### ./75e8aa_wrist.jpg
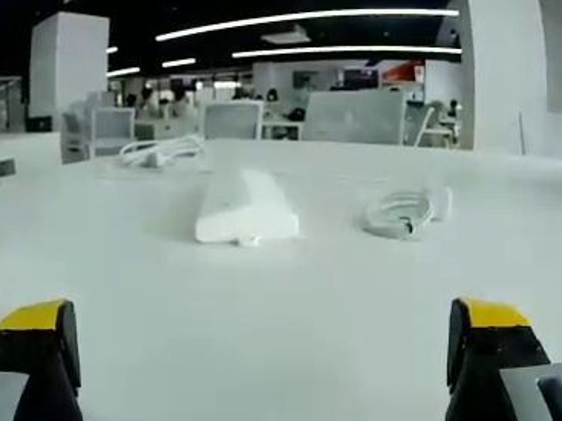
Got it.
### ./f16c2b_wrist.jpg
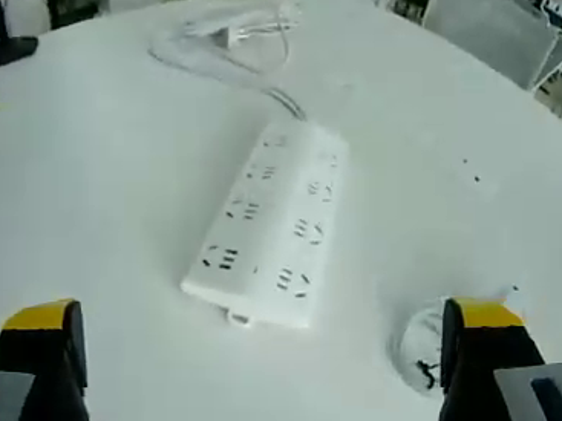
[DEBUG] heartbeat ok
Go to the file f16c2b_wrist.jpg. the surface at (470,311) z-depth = 9.3 centimetres
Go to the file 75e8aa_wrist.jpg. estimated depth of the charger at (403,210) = 33.4 centimetres
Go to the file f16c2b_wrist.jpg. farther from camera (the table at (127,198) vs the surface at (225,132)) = the surface at (225,132)
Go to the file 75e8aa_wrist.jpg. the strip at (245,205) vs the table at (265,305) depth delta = 10.2 centimetres
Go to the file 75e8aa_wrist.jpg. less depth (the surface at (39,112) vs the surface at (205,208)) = the surface at (205,208)
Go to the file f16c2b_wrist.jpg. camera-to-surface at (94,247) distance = 23.7 centimetres
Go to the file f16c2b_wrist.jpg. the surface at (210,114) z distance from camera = 36.4 centimetres
